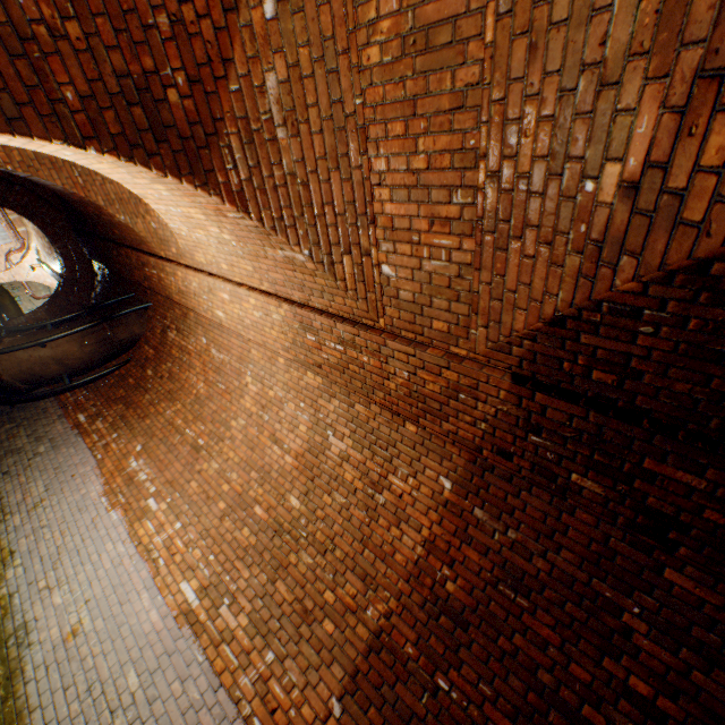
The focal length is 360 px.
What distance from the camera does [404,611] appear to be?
3406 millimetres

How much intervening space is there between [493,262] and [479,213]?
29 centimetres

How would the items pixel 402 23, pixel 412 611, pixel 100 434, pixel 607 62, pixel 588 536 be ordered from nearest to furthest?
pixel 607 62 < pixel 402 23 < pixel 588 536 < pixel 412 611 < pixel 100 434

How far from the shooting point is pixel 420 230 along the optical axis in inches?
96.7

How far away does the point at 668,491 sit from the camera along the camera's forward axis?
6.64 feet

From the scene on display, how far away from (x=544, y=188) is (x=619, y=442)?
1471mm

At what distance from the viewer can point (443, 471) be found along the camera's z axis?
3.41 metres

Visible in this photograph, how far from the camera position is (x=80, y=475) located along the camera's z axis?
594cm

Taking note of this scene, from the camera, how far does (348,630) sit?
138 inches

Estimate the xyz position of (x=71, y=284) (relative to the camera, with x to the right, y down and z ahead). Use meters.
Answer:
(-8.65, -2.31, 10.80)

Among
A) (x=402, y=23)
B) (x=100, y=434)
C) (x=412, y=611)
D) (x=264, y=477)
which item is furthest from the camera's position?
(x=100, y=434)

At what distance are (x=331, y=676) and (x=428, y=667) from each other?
91 cm

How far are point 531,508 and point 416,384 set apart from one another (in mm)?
1332

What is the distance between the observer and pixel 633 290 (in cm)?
149

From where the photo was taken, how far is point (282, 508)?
455 cm

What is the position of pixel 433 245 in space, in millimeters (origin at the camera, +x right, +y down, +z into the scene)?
(478, -791, 2445)

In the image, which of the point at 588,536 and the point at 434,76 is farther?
the point at 588,536

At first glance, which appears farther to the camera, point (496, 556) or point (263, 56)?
point (496, 556)

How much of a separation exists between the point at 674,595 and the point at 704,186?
256 centimetres

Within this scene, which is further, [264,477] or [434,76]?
[264,477]

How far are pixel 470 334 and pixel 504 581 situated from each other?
6.98 feet

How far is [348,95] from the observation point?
2320 mm

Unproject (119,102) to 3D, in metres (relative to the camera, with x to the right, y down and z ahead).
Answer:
(-1.71, -1.83, 2.54)
